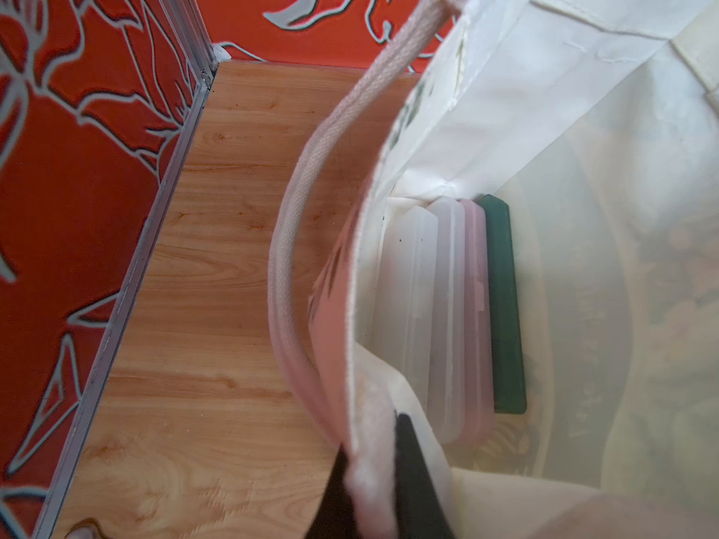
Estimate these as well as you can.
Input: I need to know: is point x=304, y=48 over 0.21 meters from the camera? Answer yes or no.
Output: yes
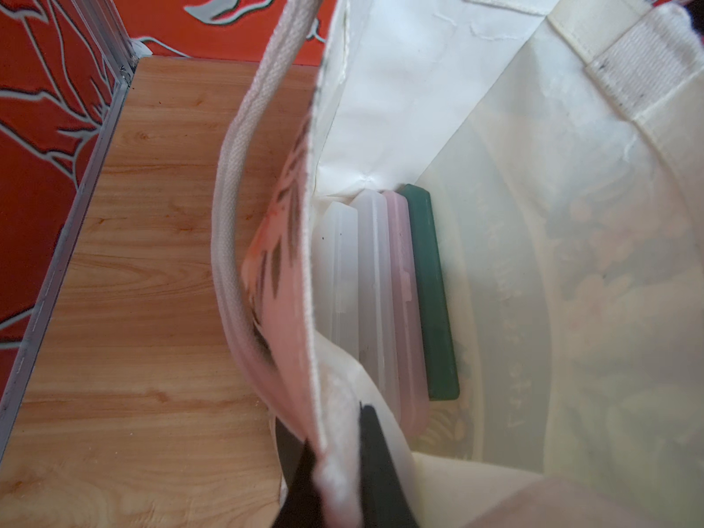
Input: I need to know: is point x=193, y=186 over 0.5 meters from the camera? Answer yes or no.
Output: no
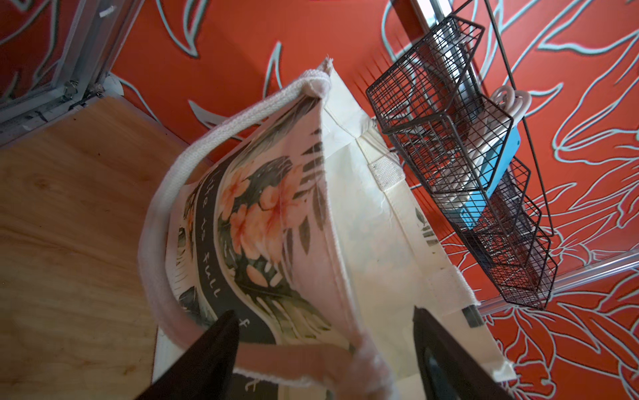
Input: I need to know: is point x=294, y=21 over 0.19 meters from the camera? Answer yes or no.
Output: yes
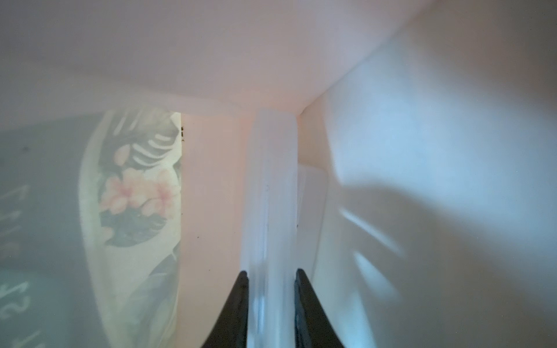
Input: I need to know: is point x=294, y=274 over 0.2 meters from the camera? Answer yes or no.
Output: no
